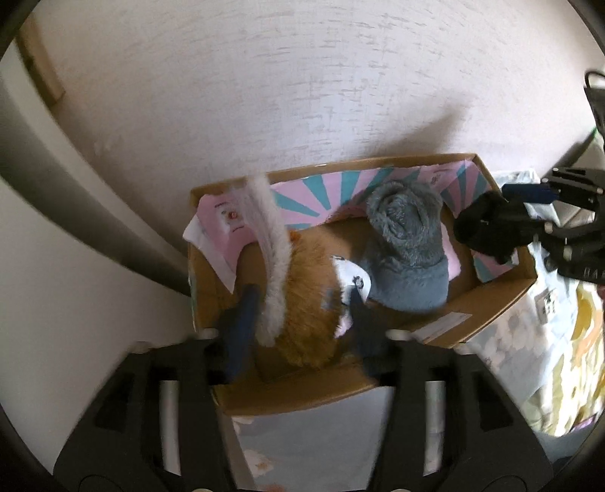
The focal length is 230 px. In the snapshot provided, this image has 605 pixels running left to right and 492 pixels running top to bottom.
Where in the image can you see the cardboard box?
(503,291)

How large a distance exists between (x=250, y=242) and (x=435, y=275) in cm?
19.3

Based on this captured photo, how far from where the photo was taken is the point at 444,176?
23.9 cm

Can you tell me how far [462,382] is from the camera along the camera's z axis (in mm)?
50

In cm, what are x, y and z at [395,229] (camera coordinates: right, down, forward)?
(8.0, -1.8, 18.7)

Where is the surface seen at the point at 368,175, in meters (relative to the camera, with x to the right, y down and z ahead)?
(0.064, -0.072, 0.209)

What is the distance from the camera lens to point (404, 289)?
201 millimetres

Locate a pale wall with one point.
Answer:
(265, 76)

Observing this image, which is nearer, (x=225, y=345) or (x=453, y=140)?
(x=225, y=345)

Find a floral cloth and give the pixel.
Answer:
[529,341]

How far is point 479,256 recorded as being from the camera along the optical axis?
0.750 feet

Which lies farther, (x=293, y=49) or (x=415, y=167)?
(x=415, y=167)

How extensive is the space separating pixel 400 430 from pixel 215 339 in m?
0.064

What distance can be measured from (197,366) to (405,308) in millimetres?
196

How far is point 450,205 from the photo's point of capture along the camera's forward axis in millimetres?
264

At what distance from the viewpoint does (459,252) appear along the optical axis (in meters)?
0.247

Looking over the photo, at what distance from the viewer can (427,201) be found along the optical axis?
0.185 meters

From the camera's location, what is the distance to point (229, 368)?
6.6cm

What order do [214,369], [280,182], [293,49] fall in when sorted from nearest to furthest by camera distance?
[214,369] < [293,49] < [280,182]

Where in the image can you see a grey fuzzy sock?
[408, 242]

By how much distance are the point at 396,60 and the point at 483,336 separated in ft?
0.925
